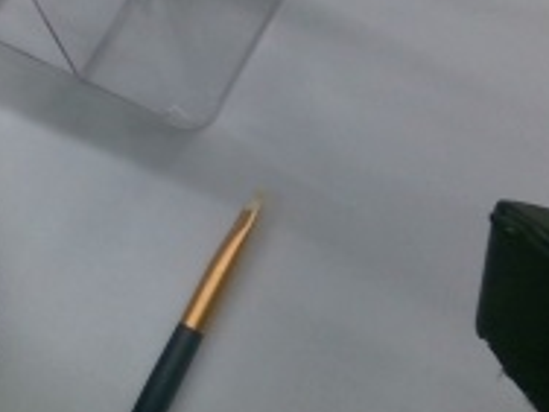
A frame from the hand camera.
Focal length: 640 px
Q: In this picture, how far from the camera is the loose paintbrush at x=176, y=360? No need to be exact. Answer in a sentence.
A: The camera is 16cm from the loose paintbrush at x=176, y=360.
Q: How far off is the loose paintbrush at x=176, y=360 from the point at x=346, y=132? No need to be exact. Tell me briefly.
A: 8cm or so.
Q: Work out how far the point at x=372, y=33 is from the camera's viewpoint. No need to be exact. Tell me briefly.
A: Maybe 19cm.
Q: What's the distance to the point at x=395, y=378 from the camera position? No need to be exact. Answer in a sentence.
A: The camera is 16cm from the point at x=395, y=378.
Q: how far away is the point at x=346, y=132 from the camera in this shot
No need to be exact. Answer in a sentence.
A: I'd estimate 18cm.
